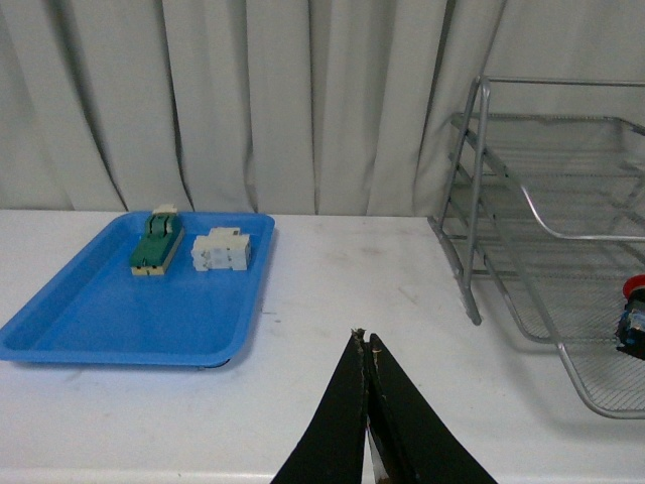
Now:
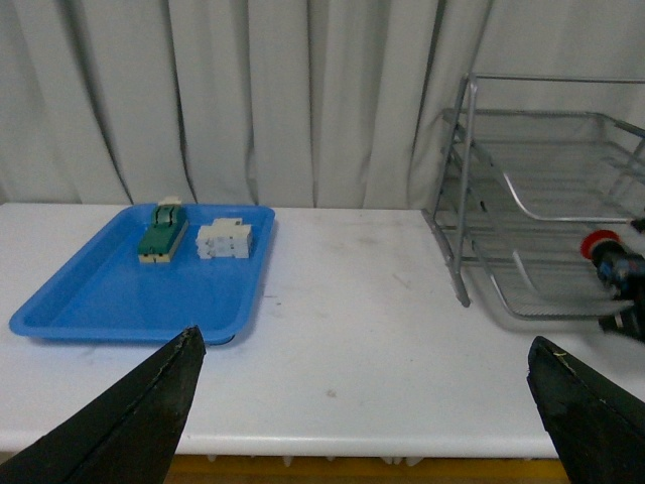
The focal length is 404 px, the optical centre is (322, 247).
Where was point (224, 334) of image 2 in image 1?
[220, 357]
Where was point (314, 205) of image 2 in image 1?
[316, 212]
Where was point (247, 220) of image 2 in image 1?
[245, 229]
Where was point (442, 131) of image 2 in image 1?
[451, 137]
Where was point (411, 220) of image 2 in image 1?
[417, 228]
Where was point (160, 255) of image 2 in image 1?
[154, 267]
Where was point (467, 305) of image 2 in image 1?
[478, 322]
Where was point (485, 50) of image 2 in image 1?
[497, 52]
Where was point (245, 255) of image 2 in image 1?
[243, 267]
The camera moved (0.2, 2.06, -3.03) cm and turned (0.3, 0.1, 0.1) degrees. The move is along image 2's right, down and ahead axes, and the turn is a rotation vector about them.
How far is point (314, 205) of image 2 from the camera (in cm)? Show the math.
In image 1: (316, 212)
Lens distortion: small
Corrected for the turn = (316, 212) rotated by (-0.3, -0.1, -0.1) degrees = (315, 214)
Disparity in y = 214 - 205 = 9 px, too small to triangulate
Estimated depth: about 75.8 cm
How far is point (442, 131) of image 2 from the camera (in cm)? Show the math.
In image 1: (451, 137)
Lens distortion: small
Corrected for the turn = (451, 137) rotated by (-0.3, -0.1, -0.1) degrees = (450, 139)
Disparity in x = 450 - 442 = 8 px, too small to triangulate
Estimated depth: about 66.2 cm
